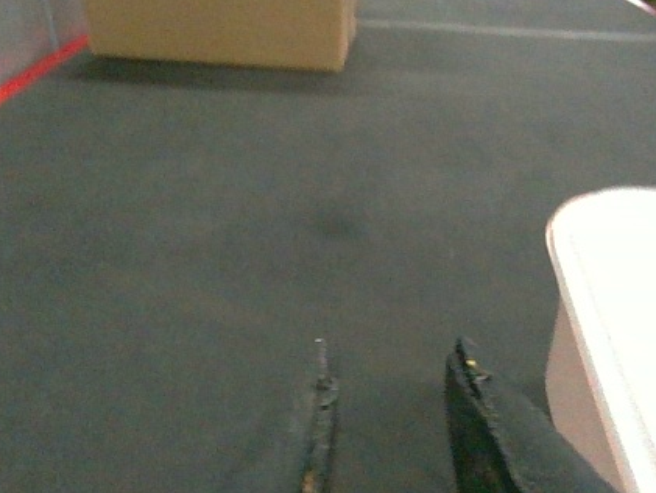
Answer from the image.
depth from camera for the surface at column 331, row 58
1075 mm
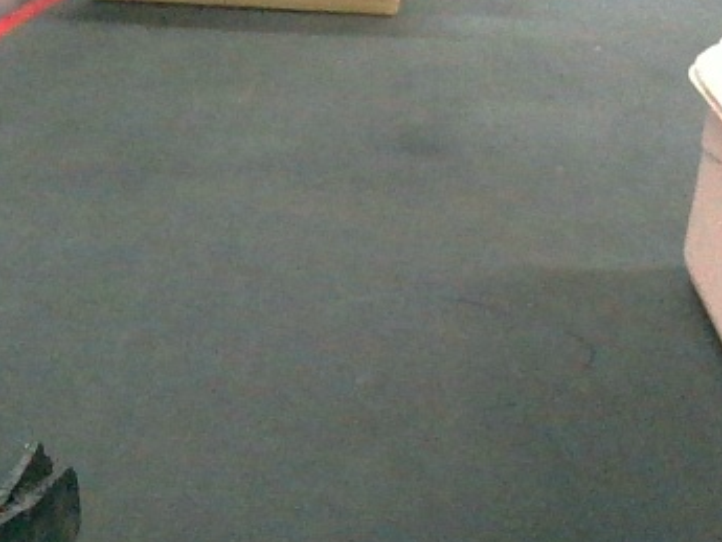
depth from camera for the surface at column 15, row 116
820 mm
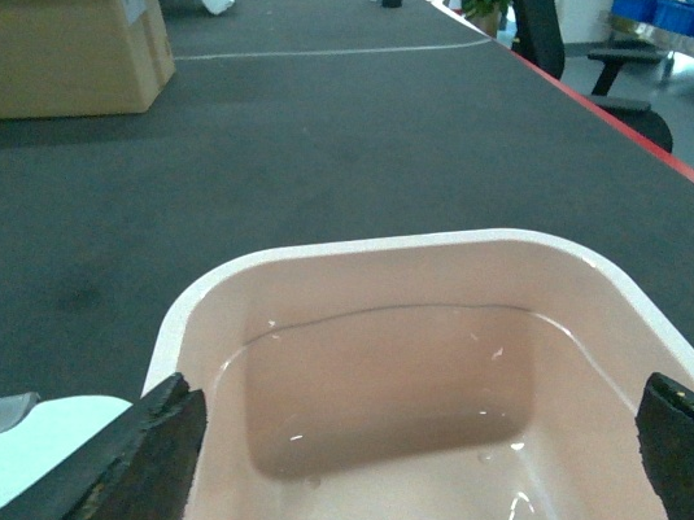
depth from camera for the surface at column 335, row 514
315 mm
